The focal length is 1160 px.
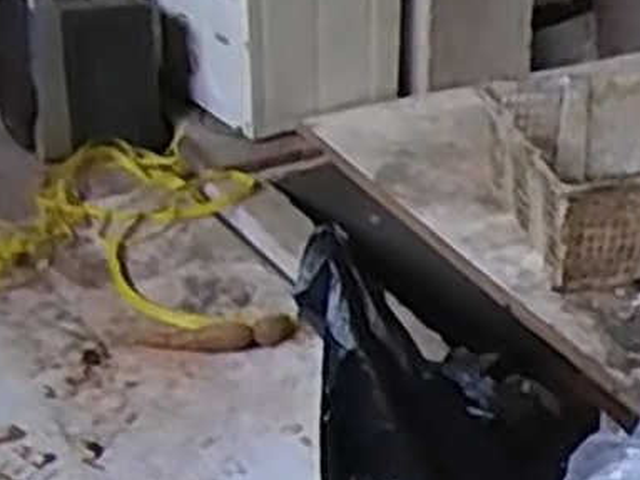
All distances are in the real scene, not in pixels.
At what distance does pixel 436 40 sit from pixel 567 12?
0.435m

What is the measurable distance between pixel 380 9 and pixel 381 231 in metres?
0.365

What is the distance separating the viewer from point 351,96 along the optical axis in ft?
6.378

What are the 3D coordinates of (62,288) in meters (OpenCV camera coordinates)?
(-0.330, 0.063, 1.568)

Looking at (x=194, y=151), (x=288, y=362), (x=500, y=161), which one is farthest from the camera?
(x=194, y=151)

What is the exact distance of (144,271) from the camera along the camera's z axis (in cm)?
161.1

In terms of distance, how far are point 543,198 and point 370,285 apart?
436 millimetres

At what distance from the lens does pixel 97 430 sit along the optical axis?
1319 mm

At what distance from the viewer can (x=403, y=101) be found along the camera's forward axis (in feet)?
6.455

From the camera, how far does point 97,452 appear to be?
128.4cm

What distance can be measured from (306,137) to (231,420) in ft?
2.172

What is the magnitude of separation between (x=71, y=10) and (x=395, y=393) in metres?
1.100

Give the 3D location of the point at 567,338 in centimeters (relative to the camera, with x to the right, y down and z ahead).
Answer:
(29.7, 11.9, 137.5)

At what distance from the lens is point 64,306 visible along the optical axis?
1533mm

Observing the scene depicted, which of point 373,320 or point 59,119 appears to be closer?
point 373,320

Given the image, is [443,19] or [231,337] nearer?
[231,337]

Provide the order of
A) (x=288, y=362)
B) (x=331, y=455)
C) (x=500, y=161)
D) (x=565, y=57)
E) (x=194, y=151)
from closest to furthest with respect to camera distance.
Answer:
(x=331, y=455) < (x=288, y=362) < (x=500, y=161) < (x=194, y=151) < (x=565, y=57)

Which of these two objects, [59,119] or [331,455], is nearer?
[331,455]

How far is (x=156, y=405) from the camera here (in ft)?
4.445

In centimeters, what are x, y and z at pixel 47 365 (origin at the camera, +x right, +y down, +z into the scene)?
(-31.5, 14.7, 141.3)

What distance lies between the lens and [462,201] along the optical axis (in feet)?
5.473

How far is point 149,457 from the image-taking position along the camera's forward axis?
4.158 ft

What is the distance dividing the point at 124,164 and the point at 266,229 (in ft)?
0.919
